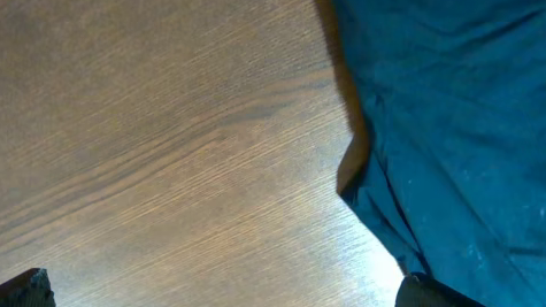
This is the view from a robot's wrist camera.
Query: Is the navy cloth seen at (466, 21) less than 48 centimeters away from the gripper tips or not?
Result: Yep.
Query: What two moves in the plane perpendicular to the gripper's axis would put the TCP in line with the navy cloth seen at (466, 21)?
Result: 17.1 centimeters right, then 4.8 centimeters up.
